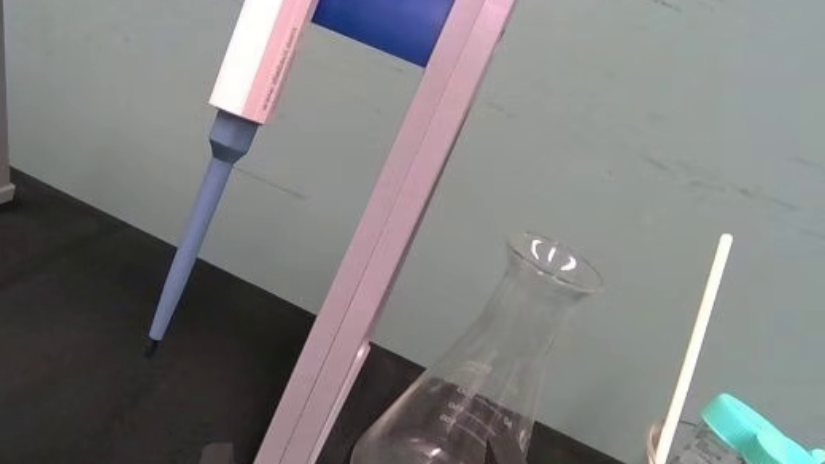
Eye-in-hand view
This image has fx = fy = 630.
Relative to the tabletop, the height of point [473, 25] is 22.6 cm.
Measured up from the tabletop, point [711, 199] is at 14.5 cm.
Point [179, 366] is 0.0 cm above the tabletop.
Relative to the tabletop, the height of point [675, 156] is 16.9 cm.
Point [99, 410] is 0.0 cm above the tabletop.
